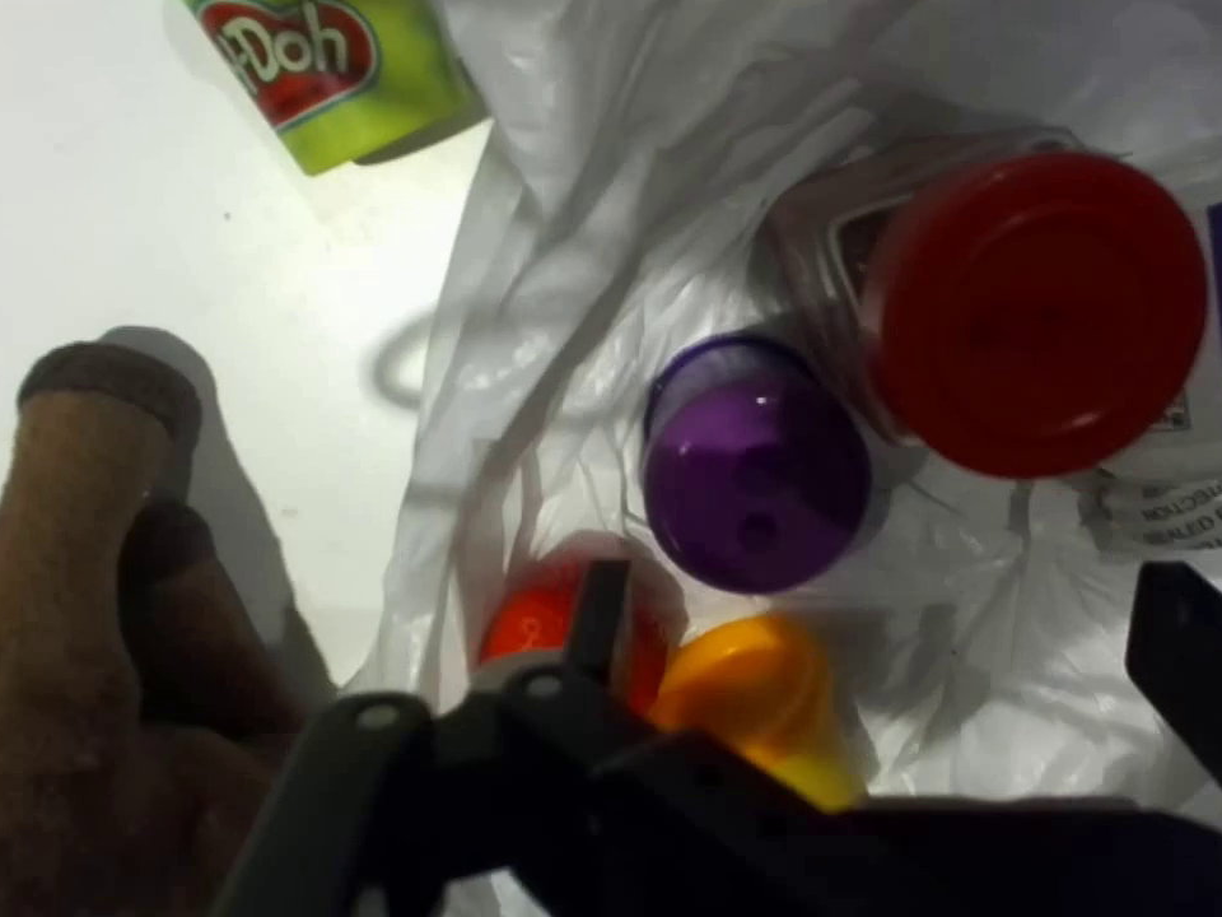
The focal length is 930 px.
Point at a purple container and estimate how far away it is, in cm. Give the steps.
Position in the image: (752, 456)
Opposite edges: (644, 464), (868, 464)
Size in the image = 868 - 644 = 224 px
Real size ≈ 4.3 cm
Distance from the camera = focal length × real size / size in the image = 930 × 4.3 / 224 = 17.9 cm
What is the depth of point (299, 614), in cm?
24.6
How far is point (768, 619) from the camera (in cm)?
24.7
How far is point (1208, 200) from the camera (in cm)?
17.8
